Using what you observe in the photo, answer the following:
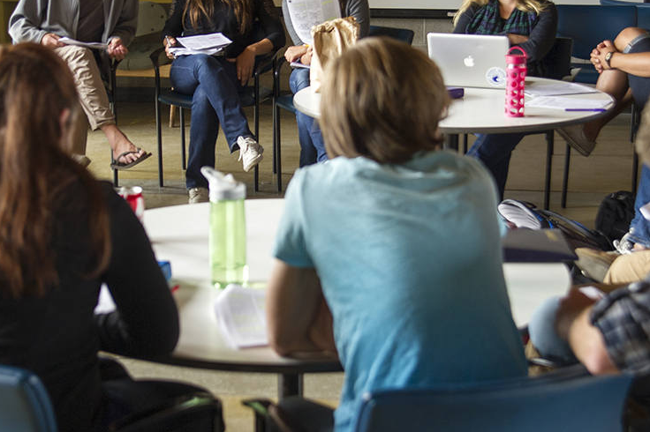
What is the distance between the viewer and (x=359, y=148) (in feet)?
5.12

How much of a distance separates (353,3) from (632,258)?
8.45 feet

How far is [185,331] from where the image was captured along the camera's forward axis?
1704mm

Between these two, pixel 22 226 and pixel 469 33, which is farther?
pixel 469 33

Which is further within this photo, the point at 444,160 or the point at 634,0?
the point at 634,0

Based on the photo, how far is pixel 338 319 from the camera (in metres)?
1.49

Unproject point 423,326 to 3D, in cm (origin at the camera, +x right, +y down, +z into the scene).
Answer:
(14, 16, 139)

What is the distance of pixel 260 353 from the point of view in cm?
161

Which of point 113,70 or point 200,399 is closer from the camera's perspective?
point 200,399

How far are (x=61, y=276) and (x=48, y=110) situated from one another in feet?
0.83

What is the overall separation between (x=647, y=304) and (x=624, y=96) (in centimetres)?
361

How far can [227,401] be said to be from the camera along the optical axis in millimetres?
2818

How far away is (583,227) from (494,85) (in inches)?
27.9

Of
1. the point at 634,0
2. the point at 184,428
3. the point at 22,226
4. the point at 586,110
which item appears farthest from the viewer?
the point at 634,0

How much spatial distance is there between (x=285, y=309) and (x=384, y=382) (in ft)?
0.77

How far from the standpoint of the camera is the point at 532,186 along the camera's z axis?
511 centimetres

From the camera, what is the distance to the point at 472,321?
141 centimetres

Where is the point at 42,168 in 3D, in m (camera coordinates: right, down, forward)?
(-0.42, -0.07, 1.43)

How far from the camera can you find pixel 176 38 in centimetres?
471

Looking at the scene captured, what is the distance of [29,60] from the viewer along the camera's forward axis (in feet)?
4.85

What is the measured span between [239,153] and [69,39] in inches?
40.6

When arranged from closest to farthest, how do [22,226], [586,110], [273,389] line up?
[22,226] → [273,389] → [586,110]

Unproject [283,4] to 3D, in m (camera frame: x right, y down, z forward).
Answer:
(-0.20, -1.01, 4.58)
